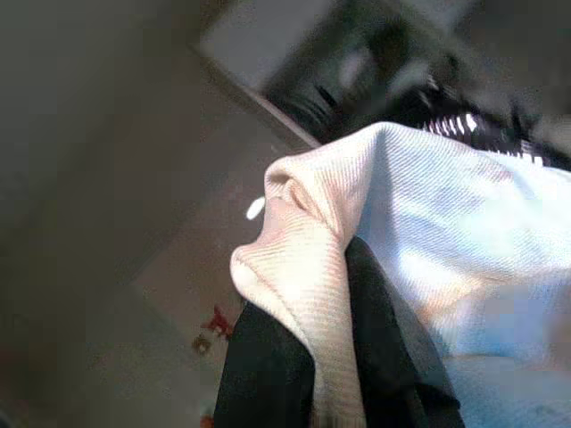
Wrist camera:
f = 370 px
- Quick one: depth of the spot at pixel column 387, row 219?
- 10.5 cm
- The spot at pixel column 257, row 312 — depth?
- 6.3 cm
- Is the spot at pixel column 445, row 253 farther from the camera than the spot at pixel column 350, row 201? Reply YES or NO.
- YES
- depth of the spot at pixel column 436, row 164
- 9.5 cm
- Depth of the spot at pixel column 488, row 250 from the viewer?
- 10.3 cm
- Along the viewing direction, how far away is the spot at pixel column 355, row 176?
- 8.6 cm
